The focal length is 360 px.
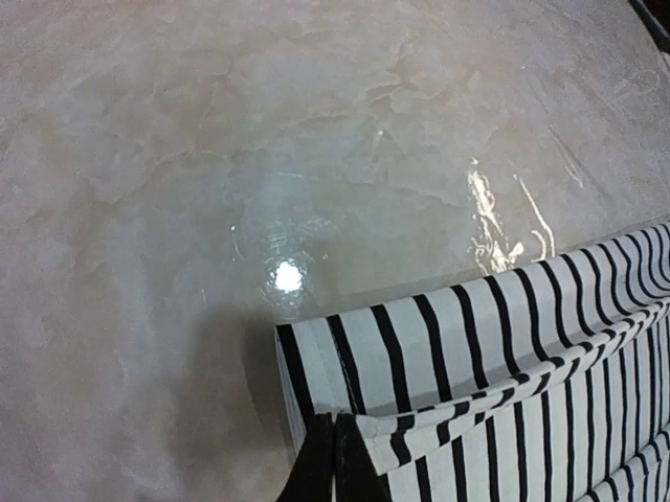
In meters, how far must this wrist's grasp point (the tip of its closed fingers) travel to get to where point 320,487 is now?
0.034

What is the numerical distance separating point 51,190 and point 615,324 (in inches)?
12.22

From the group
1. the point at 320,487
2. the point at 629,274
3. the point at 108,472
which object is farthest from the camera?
the point at 629,274

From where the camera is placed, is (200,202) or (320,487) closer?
(320,487)

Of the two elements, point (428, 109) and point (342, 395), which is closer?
point (342, 395)

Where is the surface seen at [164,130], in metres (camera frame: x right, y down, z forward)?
(-0.076, -0.052, 0.143)

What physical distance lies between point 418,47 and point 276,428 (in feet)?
0.678

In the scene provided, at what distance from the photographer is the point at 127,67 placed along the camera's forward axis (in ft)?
0.478

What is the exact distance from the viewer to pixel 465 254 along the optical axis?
6.20 inches

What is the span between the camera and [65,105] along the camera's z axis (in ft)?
0.446

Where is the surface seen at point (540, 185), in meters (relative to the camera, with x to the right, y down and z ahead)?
(0.118, -0.034, 0.176)

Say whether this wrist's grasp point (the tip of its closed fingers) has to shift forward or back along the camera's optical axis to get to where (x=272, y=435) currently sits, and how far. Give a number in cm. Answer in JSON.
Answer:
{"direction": "forward", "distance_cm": 3.4}

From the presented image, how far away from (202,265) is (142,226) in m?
0.031

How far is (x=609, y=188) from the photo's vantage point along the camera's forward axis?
19.0 cm

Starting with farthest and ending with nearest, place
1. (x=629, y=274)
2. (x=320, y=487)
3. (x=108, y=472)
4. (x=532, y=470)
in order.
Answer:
(x=629, y=274)
(x=532, y=470)
(x=108, y=472)
(x=320, y=487)

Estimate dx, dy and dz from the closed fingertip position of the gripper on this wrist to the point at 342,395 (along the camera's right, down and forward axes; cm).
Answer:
(0.4, 0.6, 3.8)

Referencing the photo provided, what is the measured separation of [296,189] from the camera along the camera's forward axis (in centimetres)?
14.9

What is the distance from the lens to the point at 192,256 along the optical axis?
0.135 metres

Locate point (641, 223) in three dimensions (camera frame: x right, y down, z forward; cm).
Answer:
(22.6, -1.6, 19.3)

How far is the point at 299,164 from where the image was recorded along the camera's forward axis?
15.2 centimetres

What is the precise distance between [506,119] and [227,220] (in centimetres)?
16.1

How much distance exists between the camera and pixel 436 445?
0.135 m

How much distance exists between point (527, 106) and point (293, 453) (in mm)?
227

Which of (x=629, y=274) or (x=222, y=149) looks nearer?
(x=222, y=149)

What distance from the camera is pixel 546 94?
0.640 feet

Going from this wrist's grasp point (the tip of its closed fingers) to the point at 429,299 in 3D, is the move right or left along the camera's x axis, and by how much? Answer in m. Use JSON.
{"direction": "right", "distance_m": 0.041}

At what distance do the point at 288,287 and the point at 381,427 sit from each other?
0.069 meters
